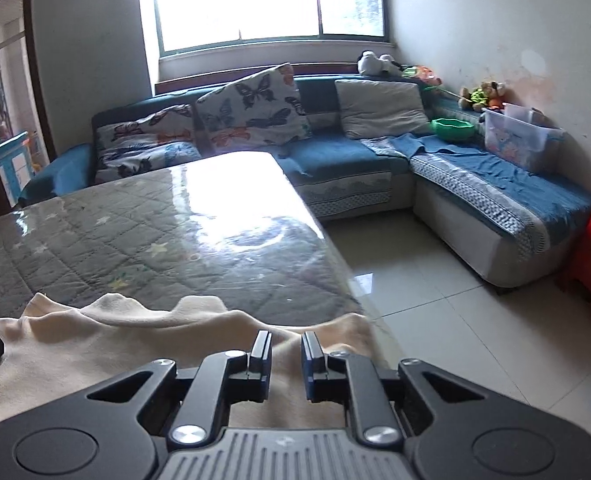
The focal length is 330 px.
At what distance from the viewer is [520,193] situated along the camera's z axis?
1147 millimetres

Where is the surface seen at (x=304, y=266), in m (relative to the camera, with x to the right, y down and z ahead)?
(0.008, 0.022, 0.280)

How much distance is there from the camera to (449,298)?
3.913 ft

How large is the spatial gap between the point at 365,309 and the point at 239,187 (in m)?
0.28

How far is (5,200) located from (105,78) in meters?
1.53

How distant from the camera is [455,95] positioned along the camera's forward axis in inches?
77.58

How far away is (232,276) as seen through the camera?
0.894 ft

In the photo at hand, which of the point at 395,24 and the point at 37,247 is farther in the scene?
the point at 395,24

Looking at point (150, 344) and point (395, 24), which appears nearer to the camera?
point (150, 344)

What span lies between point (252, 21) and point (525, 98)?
7.382 feet

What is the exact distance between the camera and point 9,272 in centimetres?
30.0

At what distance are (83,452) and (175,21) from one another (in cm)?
310.6

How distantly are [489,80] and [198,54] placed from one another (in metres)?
2.24

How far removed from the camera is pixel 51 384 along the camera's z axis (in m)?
0.15

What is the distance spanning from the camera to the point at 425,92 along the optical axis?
2089 millimetres

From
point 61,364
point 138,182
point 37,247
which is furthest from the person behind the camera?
point 138,182

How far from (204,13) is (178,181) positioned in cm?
266.9

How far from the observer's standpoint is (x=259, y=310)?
236 millimetres

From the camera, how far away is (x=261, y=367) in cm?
9.5

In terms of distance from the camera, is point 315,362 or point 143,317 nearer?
point 315,362

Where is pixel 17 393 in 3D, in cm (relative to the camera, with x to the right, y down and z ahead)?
(-18.1, 9.7, 13.7)

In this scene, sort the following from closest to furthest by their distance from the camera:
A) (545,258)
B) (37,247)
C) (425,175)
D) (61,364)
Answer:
(61,364) → (37,247) → (545,258) → (425,175)

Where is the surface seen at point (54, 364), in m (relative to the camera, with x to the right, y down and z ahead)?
(-0.163, 0.082, 0.165)
